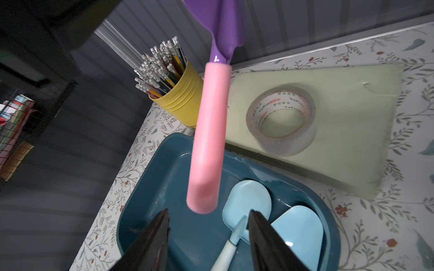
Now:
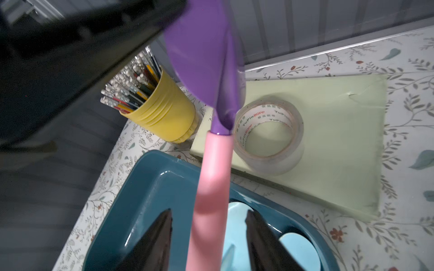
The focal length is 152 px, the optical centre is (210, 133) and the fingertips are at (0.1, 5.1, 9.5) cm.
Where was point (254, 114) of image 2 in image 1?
[270, 101]
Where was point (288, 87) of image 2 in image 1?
[305, 77]
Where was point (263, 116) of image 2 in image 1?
[278, 104]
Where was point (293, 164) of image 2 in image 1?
[303, 146]
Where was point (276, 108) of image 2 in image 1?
[291, 95]
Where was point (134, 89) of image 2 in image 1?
[164, 76]
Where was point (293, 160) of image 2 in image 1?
[304, 143]
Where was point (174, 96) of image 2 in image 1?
[196, 84]
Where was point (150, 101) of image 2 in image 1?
[176, 88]
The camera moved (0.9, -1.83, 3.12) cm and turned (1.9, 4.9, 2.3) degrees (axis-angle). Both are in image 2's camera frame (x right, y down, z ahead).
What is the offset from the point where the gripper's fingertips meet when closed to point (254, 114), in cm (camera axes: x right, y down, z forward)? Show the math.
In image 1: (270, 101)
Lens distortion: small
Corrected for the turn = (270, 101) rotated by (-1.9, -4.9, -2.3) degrees = (254, 105)
Shift in y = 105 - 114 = -9 px, too small to triangulate
Estimated depth: about 23.8 cm
Right of the camera: about 6.9 cm
Down from the camera: about -2.8 cm
From the fingertips = (right, down, depth) - fingertips = (6.9, -2.8, 23.8) - (0.1, 5.1, 9.5) = (6.8, -7.9, 14.3) cm
Between the fingers? no
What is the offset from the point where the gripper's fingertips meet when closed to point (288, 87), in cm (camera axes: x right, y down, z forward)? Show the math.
In image 1: (305, 77)
Lens distortion: small
Corrected for the turn = (305, 77) rotated by (-1.9, -4.9, -2.3) degrees = (285, 82)
Shift in y = 82 - 87 = -5 px, too small to triangulate
Estimated depth: about 26.6 cm
Right of the camera: about 13.8 cm
Down from the camera: about -7.4 cm
From the fingertips = (right, down, depth) - fingertips = (13.8, -7.4, 26.6) - (0.1, 5.1, 9.5) = (13.7, -12.5, 17.1) cm
Between the fingers? no
